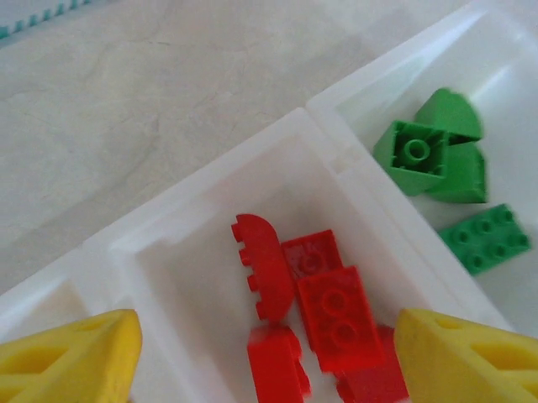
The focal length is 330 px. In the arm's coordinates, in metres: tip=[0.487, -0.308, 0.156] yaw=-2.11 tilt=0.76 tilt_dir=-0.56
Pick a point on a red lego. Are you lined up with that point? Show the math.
Red lego: at (281, 379)
Where the gripper would land, going straight down: (263, 316)
Offset right in the image ~ 0.008 m
Offset up in the image ~ -0.025 m
Image right, in the arm's axes = (cos(yaw), sin(yaw)) = (cos(-2.11), sin(-2.11)) = (-0.513, -0.858)
Image up, in the arm's axes = (-sin(yaw), cos(yaw)) = (0.858, -0.513)
Move = offset right * image right + offset up * image up = 0.008 * (-0.513, -0.858) + (-0.025) * (0.858, -0.513) = (-0.026, 0.006) m
New position = tip + move = (0.487, -0.308) + (-0.026, 0.006) = (0.461, -0.302) m
Length of the move = sqrt((-0.026)**2 + 0.006**2) = 0.027 m
Lined up (within 0.02 m)? 0.027 >= 0.02, so no
